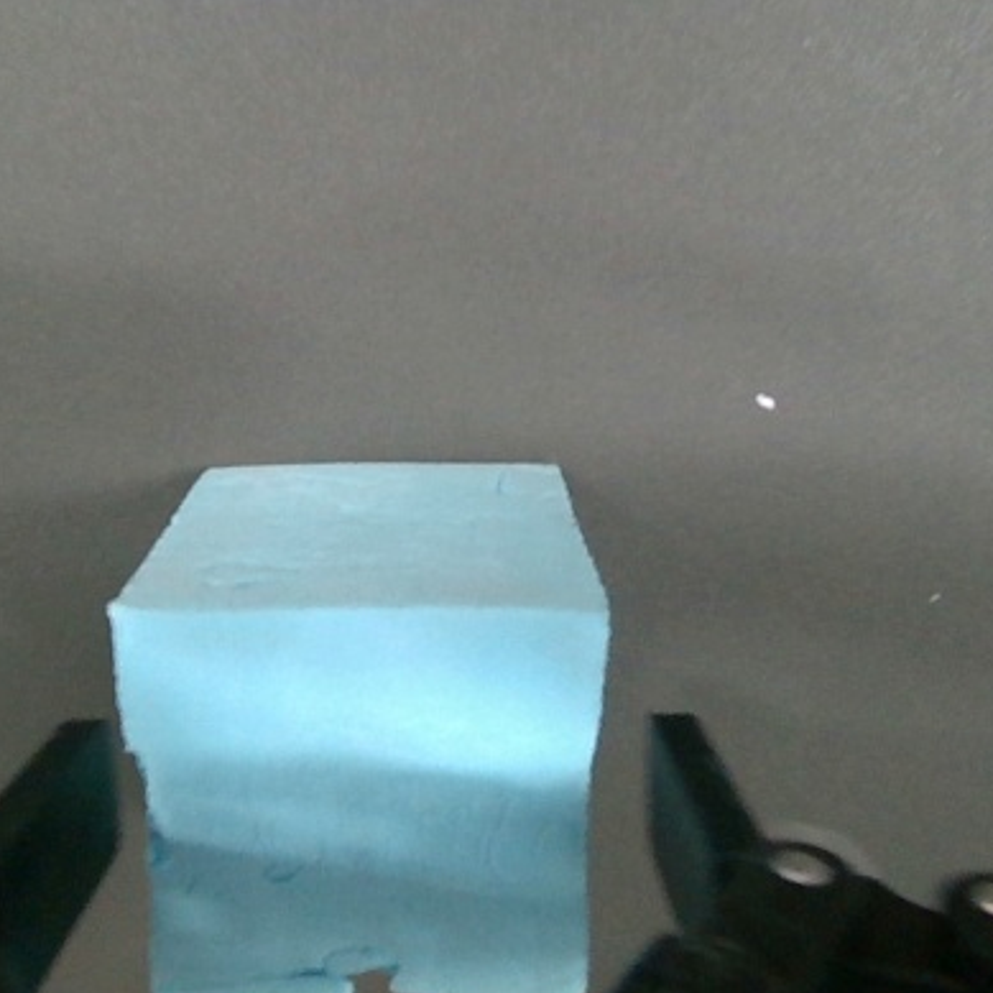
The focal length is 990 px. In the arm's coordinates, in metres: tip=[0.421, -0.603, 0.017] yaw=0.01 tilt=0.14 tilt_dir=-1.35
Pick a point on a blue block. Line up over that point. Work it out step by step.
Blue block: pixel (363, 761)
Where the gripper would land: (384, 788)
Offset right in the picture ≈ -0.001 m
Offset up in the picture ≈ 0.028 m
Picture right, in the arm's axes = (cos(yaw), sin(yaw)) = (cos(0.01), sin(0.01)) = (1.000, 0.010)
Picture up, in the arm's axes = (-sin(yaw), cos(yaw)) = (-0.010, 1.000)
Move = offset right × picture right + offset up × picture up = -0.001 × (1.000, 0.010) + 0.028 × (-0.010, 1.000) = (-0.001, 0.028) m
Target = tip + move = (0.421, -0.603) + (-0.001, 0.028) = (0.420, -0.575) m
Length of the move = √((-0.001)² + 0.028²) = 0.028 m
Already lined up (within 0.02 m)? 0.028 ≥ 0.02, so no
